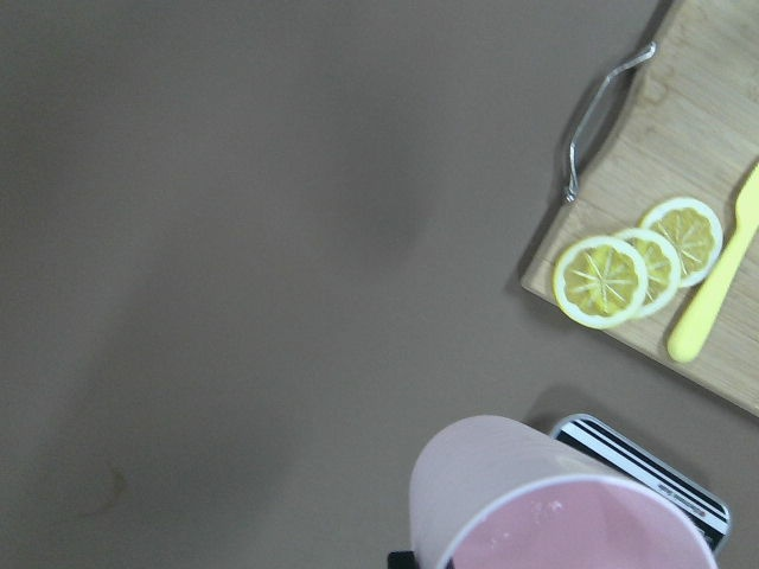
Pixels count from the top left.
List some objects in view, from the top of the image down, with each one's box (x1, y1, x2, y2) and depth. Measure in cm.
- wooden cutting board: [522, 0, 759, 415], 35.1 cm
- yellow plastic knife: [668, 162, 759, 363], 35.2 cm
- lemon slice: [639, 197, 722, 287], 35.3 cm
- lemon slice: [616, 228, 682, 319], 34.5 cm
- lemon slice: [553, 236, 649, 328], 34.3 cm

